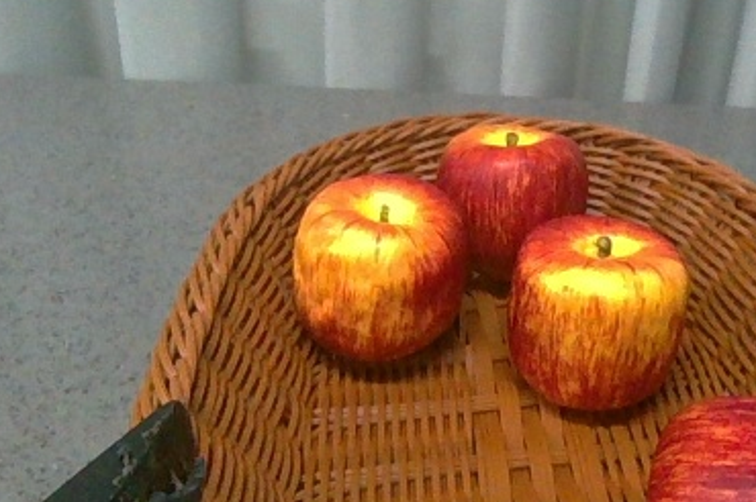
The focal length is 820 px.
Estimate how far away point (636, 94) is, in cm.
65.6
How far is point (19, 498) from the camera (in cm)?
27.8
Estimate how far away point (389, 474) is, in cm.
27.9
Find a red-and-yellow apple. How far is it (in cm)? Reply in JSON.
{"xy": [381, 249], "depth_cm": 29.2}
